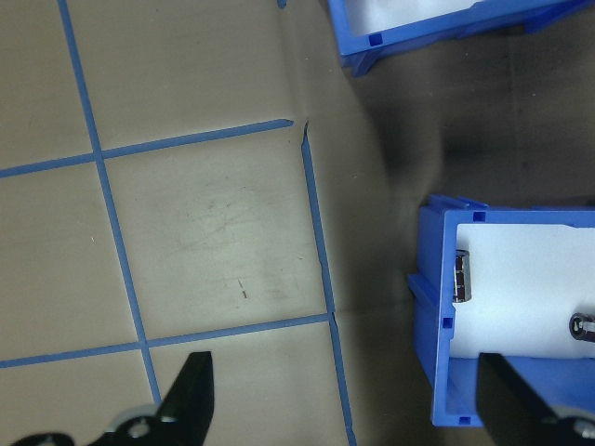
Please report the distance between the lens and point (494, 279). 49.4 centimetres
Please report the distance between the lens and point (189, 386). 11.9 centimetres
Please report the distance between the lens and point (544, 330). 50.0 centimetres
